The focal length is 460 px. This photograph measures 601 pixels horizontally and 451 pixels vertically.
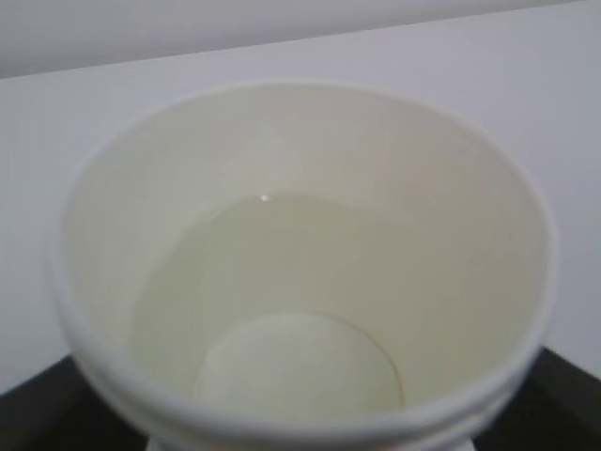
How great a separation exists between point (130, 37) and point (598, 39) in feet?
1.147

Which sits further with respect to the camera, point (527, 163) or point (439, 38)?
point (439, 38)

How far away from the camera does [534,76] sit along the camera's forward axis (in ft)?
0.990

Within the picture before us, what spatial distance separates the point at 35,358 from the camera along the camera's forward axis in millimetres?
134

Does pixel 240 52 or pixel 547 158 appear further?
pixel 240 52

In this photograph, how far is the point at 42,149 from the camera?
0.720 feet

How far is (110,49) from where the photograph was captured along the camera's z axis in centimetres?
32.2

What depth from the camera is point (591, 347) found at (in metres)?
0.144

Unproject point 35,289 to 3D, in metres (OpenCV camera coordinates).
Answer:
(-0.087, 0.026, 0.153)

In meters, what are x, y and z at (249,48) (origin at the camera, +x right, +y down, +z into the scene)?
(-0.037, -0.116, 0.332)

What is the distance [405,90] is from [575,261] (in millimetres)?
149

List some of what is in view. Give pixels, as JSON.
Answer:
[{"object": "water", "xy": [273, 283]}]

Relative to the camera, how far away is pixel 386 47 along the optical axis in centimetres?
33.9

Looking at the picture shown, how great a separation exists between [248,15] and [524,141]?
0.215 metres

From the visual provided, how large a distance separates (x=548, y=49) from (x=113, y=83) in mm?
302

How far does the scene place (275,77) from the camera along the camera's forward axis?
0.295 m

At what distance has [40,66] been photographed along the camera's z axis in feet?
1.027
